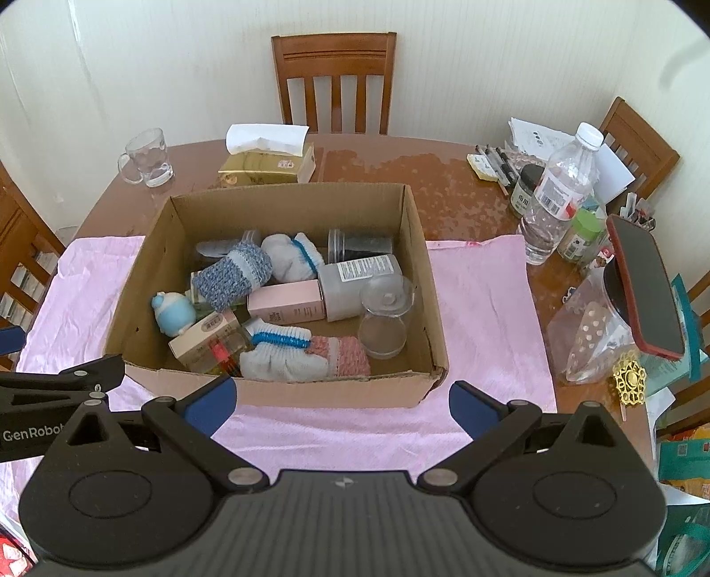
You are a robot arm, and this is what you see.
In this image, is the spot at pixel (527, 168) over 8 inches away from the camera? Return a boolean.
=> true
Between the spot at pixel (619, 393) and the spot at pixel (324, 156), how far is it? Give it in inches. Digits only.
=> 23.9
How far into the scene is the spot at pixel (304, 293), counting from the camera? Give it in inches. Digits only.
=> 13.8
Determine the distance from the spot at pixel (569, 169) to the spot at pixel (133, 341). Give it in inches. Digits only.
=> 19.9
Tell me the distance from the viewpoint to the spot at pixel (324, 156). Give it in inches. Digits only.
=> 22.1
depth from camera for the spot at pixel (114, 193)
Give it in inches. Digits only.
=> 21.3
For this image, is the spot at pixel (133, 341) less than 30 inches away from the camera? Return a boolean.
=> true
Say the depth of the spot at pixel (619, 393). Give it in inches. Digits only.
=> 12.1
